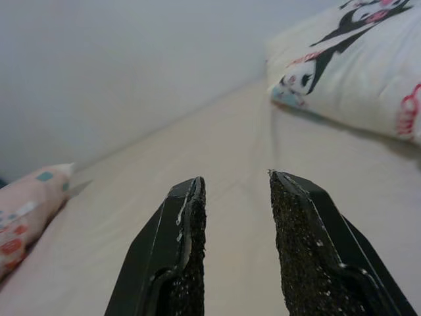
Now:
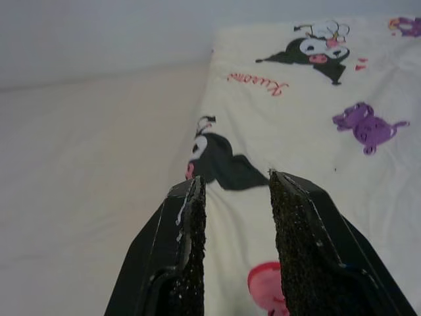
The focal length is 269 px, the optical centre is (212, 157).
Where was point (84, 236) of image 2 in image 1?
hidden
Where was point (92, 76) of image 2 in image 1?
[166, 125]
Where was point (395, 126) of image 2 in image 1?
out of view
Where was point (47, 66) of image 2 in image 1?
[130, 127]
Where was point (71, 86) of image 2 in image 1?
[150, 138]
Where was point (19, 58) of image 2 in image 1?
[110, 127]
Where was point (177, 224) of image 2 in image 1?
on the gripper
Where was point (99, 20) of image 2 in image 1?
[164, 76]
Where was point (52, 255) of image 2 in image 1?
hidden
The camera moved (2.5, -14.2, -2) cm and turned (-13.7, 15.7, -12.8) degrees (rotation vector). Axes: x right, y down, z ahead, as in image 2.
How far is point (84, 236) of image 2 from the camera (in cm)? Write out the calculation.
Same point in image 1: hidden, so can't triangulate
Estimated depth ≈ 45.1 cm
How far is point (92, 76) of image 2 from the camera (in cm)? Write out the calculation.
Same point in image 1: (166, 125)
Lens distortion: small
Corrected for the turn = (166, 125) rotated by (13.7, -15.7, 12.8) degrees = (96, 30)
Disparity in y = 30 - 76 = -46 px
Pixels from centre = 30 - 157 = -127 px
Depth = (focal length × move down - pixels from centre × move ahead) / disparity = (269 × (-14.2) - (-127) × (-2)) / (-46) = (-3819.8 - 254) / (-46) = -4073.8 / (-46) = 88.6 cm
